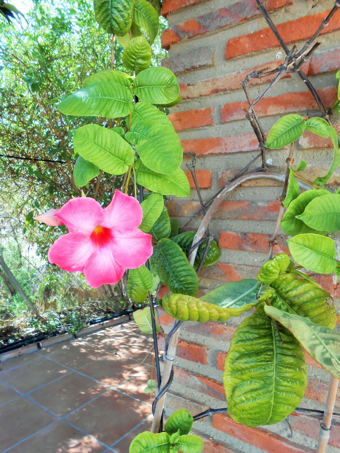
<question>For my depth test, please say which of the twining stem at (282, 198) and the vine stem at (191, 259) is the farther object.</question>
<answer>The vine stem.</answer>
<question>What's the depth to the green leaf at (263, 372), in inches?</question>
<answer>20.8 inches.</answer>
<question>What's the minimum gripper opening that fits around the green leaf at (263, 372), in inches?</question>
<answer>3.8 inches.</answer>
